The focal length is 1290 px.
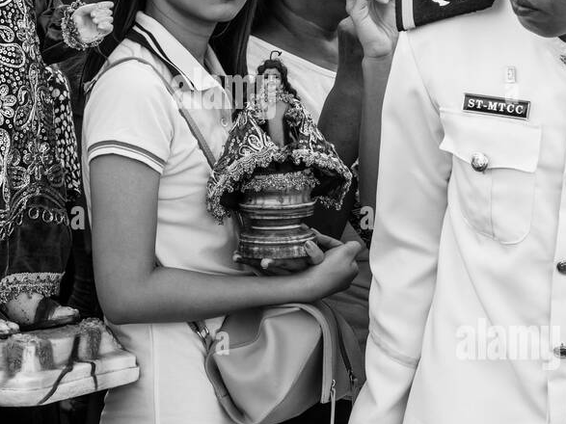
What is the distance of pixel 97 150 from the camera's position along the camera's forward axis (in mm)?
2394

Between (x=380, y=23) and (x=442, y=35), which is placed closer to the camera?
(x=442, y=35)

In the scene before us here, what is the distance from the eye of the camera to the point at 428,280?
7.37 ft

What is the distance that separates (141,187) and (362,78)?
1.98ft

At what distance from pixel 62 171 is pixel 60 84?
0.23 meters

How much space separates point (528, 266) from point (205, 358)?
678 millimetres

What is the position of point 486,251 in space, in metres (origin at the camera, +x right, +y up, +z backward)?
(0.34, -0.07, -2.16)

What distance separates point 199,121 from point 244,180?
0.17 m

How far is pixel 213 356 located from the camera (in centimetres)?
245

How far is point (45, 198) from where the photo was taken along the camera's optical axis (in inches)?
99.9

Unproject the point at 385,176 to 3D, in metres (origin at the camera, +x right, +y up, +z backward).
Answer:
(0.18, 0.06, -2.27)

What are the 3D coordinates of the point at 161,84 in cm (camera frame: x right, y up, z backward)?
(-24, 25, -247)

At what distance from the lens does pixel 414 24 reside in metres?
2.25

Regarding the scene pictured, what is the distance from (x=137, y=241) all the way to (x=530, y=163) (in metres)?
0.74

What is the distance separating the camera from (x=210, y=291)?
2.43 metres

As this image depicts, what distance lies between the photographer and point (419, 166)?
2235 mm

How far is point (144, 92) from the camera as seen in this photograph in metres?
2.43

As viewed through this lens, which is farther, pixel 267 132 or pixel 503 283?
pixel 267 132

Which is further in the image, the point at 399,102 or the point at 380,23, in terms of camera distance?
the point at 380,23

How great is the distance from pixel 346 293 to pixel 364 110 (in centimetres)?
39

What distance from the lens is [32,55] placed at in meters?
2.52
